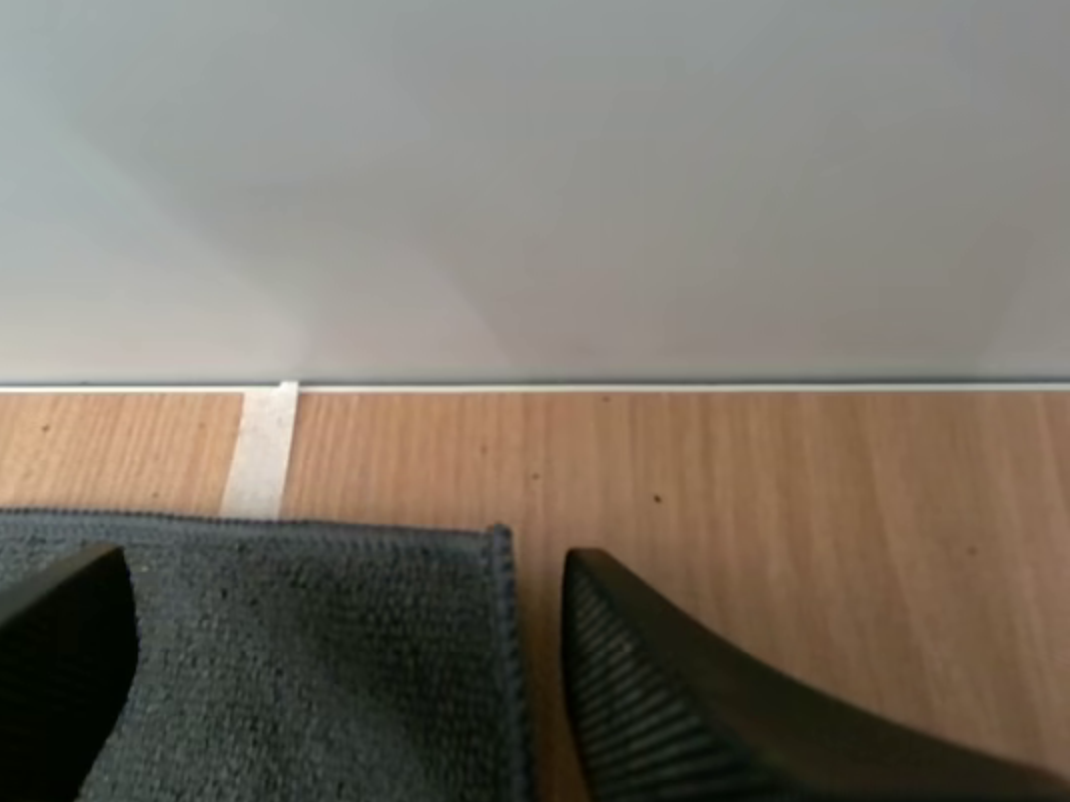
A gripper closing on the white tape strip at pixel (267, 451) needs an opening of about 1 cm.
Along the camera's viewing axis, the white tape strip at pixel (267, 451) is 14 cm out.
